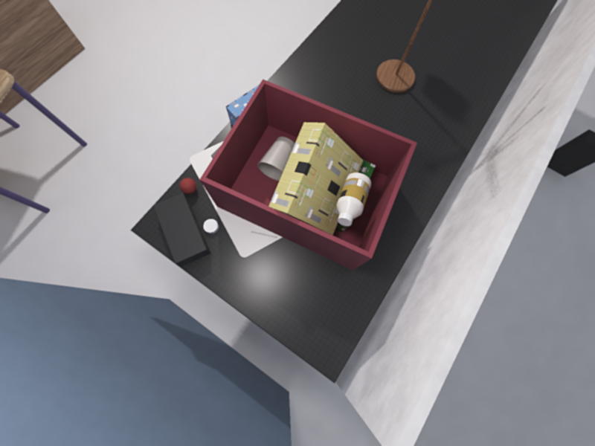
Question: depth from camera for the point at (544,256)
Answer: 145.0cm

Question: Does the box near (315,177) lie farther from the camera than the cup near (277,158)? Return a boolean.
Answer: false

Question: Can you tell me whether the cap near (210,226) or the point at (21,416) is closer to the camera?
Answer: the point at (21,416)

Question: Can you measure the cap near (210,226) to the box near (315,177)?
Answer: 31.9cm

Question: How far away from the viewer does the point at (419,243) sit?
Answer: 94.3cm

